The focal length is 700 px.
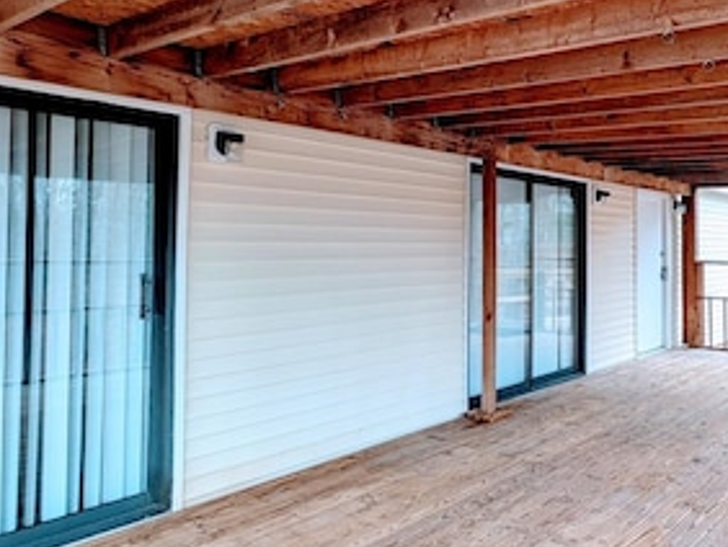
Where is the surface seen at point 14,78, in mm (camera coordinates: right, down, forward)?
(-1523, -907, 3608)

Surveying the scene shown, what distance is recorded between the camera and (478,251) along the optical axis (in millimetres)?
6088

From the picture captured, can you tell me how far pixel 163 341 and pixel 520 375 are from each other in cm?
356

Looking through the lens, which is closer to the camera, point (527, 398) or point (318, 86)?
point (318, 86)

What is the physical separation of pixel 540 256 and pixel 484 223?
1.40 m

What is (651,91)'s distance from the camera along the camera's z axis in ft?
12.3

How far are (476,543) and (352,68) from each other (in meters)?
2.55

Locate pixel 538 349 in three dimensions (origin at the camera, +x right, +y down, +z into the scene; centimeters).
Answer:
(177, 75, 685)

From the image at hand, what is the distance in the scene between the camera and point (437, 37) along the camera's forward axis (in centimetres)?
350

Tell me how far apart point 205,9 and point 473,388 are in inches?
157

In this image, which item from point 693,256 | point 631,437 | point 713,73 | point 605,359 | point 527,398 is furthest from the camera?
point 693,256

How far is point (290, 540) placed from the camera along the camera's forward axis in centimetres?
370

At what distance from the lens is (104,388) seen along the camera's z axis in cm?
407

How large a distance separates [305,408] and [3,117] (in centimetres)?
234

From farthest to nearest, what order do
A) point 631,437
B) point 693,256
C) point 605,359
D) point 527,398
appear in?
point 693,256
point 605,359
point 527,398
point 631,437

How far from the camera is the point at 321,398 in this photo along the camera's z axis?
16.0 feet

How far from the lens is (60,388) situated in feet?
12.8

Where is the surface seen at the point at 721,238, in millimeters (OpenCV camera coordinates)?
(5676, -537, 10192)

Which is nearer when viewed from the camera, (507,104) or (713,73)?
(713,73)

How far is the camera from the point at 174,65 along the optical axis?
4102mm

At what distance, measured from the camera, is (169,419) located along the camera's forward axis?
4208mm

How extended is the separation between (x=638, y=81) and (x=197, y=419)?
3.15 meters

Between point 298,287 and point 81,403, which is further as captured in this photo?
point 298,287
